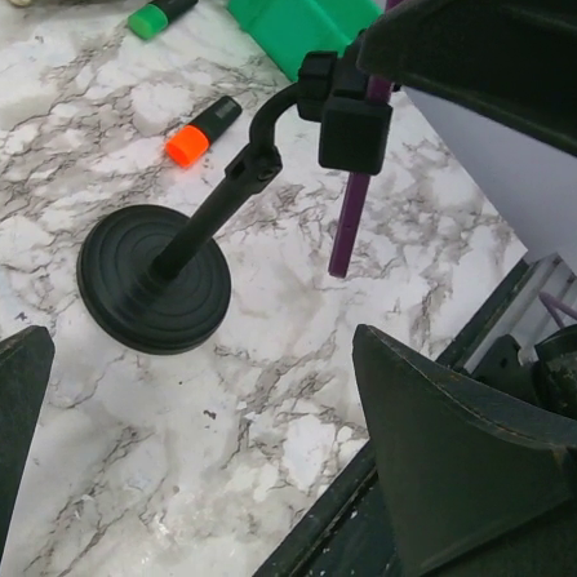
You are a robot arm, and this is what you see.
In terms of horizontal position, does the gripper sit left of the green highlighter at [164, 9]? nope
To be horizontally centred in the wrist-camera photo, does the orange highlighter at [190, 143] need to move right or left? right
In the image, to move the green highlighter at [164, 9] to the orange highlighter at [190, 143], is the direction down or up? down
